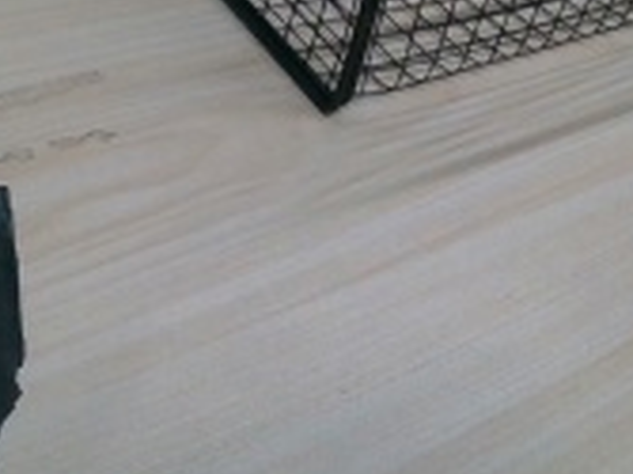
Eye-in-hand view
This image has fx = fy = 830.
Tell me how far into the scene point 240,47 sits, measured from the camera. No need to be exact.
27 cm
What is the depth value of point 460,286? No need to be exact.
22 cm
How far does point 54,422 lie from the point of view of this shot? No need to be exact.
17 cm
